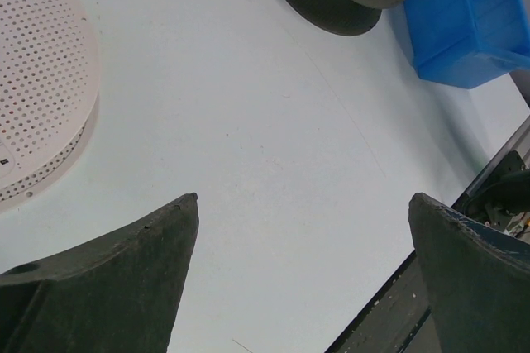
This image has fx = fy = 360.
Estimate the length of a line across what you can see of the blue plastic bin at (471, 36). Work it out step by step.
Real size ≈ 17.2 cm
Edges: (408, 27), (523, 9)
Size in the image = √((523 − 408)² + (27 − 9)²) = 116 px
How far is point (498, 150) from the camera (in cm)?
61.1
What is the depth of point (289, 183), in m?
0.39
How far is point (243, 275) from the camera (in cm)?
33.3
